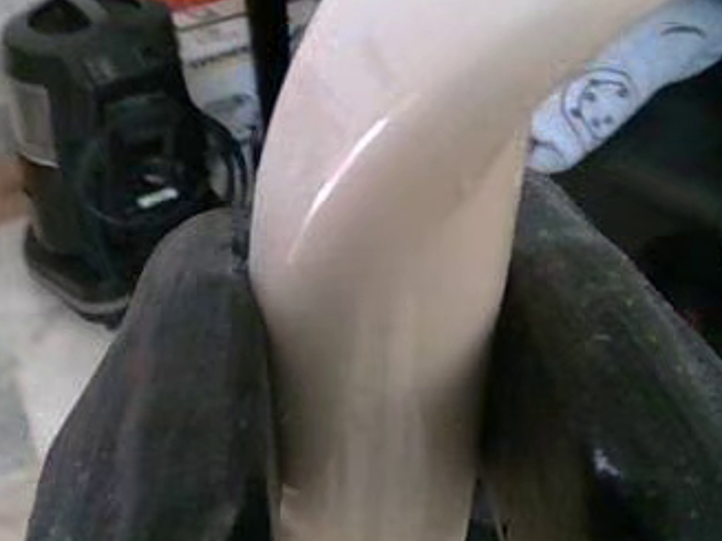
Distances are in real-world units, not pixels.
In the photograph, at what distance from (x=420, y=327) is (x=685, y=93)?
0.730 m

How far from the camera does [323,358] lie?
0.072 m

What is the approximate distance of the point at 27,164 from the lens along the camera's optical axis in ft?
3.894

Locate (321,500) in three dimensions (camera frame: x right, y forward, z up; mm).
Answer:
(-4, 86, -22)

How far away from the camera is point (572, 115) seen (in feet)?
2.325

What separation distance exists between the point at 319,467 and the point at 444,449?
11mm

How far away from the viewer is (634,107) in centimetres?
71.9

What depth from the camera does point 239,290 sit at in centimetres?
7.5

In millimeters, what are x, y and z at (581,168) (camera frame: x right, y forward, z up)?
(171, 721, 80)

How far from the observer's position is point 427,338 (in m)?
0.070

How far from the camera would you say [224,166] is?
1.197 metres

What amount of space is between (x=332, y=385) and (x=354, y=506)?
0.018 metres

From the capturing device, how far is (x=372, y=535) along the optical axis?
3.55 inches

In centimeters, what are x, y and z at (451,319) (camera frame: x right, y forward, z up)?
(0.7, 7.0, -0.4)

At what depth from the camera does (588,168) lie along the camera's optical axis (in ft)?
2.348

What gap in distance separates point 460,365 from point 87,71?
3.508 ft

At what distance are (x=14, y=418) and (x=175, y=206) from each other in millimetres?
340
